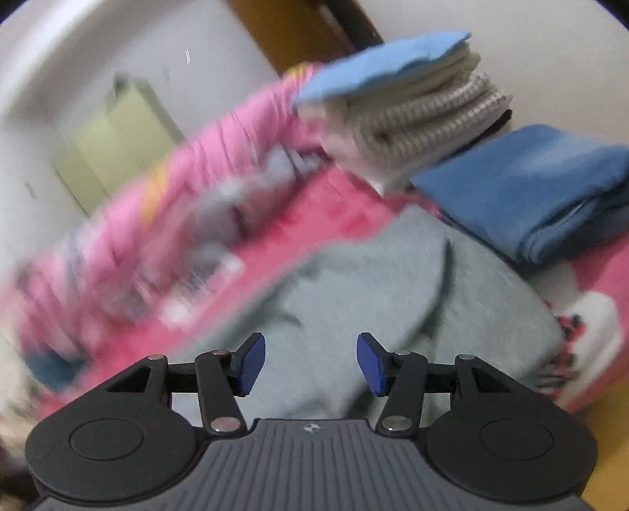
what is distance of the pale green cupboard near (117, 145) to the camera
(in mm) 1836 millimeters.
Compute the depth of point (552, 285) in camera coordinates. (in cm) 17.7 centimeters.
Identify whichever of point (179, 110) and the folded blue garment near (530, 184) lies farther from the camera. Point (179, 110).
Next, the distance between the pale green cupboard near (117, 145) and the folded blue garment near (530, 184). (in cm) 257.8 centimeters.
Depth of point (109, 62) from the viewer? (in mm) 1626 millimeters.
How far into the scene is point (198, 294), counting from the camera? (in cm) 64.5 centimeters.
